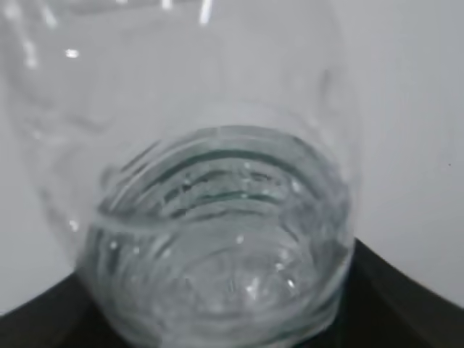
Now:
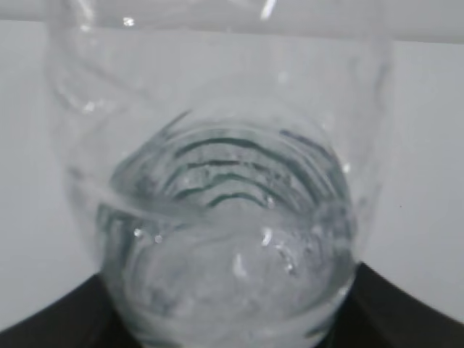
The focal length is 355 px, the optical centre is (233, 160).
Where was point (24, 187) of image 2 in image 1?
[1, 201]
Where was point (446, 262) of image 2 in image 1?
out of view
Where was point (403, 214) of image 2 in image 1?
out of view
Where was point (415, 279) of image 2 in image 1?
out of view
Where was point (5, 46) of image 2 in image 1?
out of view
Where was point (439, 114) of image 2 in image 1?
out of view
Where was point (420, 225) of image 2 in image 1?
out of view
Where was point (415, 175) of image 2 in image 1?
out of view
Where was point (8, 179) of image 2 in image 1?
out of view
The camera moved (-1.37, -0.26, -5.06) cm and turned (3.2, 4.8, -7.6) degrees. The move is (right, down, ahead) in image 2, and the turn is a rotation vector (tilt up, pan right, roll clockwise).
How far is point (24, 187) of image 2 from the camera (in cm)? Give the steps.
Match in image 1: (1, 201)
Lens distortion: small
Without the rotation = (1, 201) rotated by (-3.2, -4.8, 7.6) degrees = (-51, 189)
Shift in x = -51 - 24 = -75 px
Pixels from centre = -51 - 233 = -284 px
Depth = (focal length * move right - pixels from centre * move ahead) / shift = (355 * (-1.37) - (-284) * (-5.06)) / (-75) = (-486.35 - 1437.04) / (-75) = -1923.39 / (-75) = 25.6 cm
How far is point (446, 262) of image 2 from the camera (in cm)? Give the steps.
Match in image 1: out of view, so can't triangulate
Estimated depth ~ 19.9 cm
